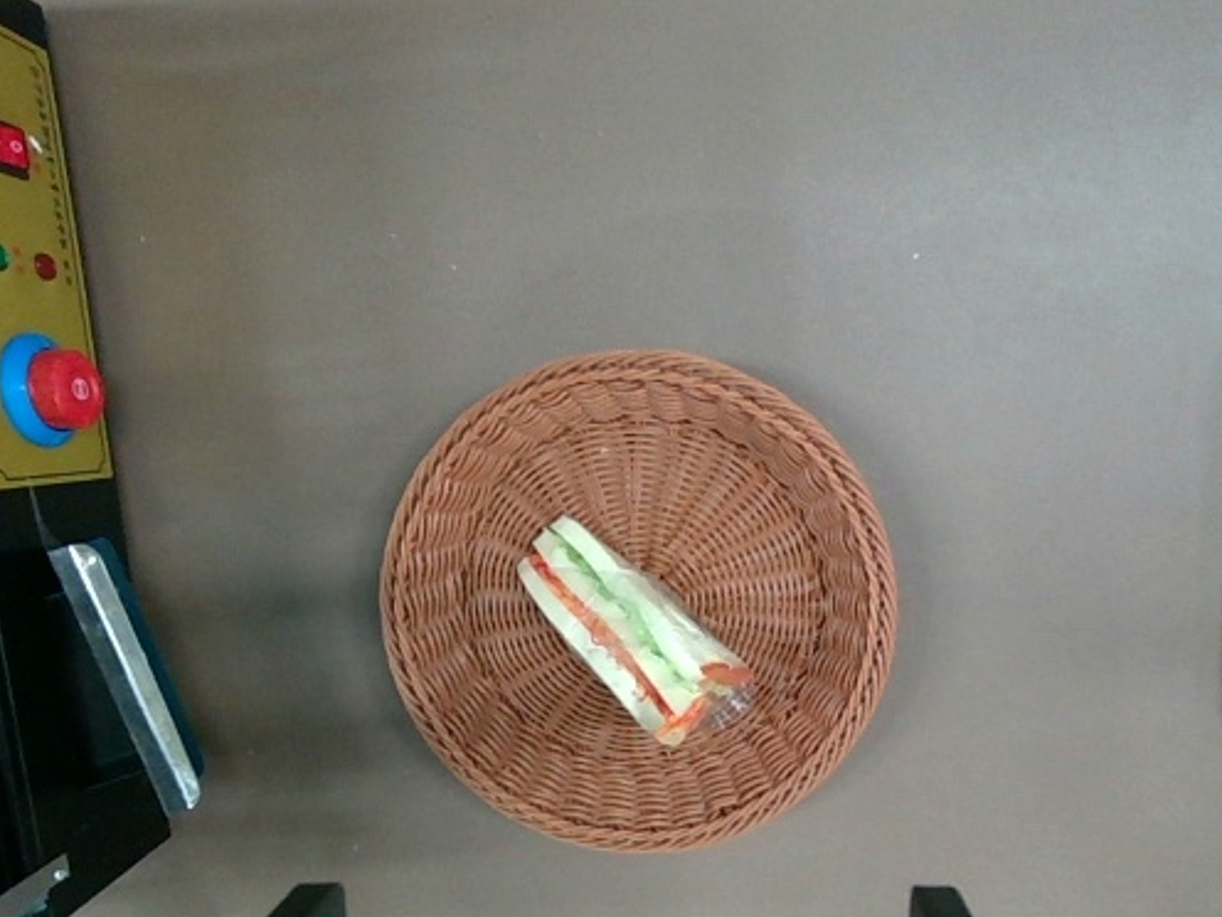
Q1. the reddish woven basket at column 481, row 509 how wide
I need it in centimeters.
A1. ~29.2 centimeters

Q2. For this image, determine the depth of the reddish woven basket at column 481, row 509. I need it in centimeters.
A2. ~57.2 centimeters

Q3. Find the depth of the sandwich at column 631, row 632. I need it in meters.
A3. ~0.503 meters

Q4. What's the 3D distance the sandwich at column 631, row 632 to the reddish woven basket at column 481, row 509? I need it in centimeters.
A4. ~13.8 centimeters

